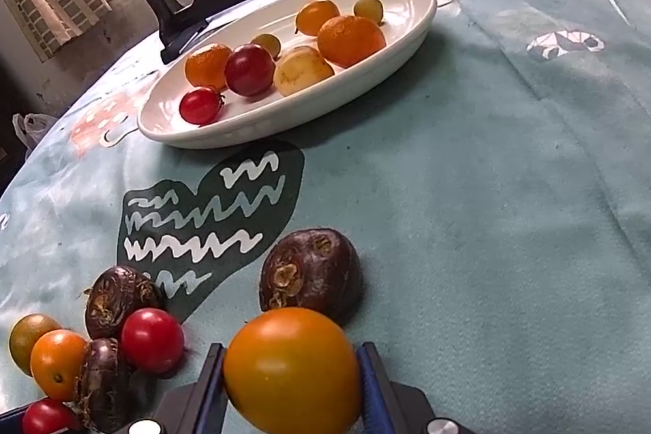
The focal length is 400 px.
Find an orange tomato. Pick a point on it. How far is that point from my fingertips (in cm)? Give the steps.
Where the fingertips would meet: at (299, 363), depth ~ 12.9 cm
Orange tomato: at (293, 375), depth ~ 9.9 cm
Forward = object depth - fingertip depth = 9.9 - 12.9 = -3.0 cm
Right of the fingertips ~ -0.2 cm
Down from the fingertips ~ -0.5 cm
Straight-line distance = sqrt(forward**2 + right**2 + down**2) = sqrt((-3.0)**2 + (-0.2)**2 + (-0.5)**2) = 3.0 cm
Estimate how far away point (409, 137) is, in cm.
19.5
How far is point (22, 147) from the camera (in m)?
1.332
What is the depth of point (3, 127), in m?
1.267
